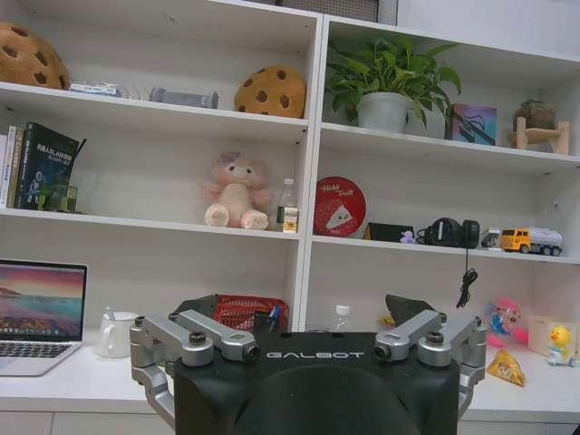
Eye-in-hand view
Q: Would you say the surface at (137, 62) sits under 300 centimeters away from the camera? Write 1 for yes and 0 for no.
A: 1
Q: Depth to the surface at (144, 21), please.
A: About 118 centimeters
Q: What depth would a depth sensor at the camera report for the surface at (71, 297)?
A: About 91 centimeters
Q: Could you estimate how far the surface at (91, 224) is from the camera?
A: About 120 centimeters
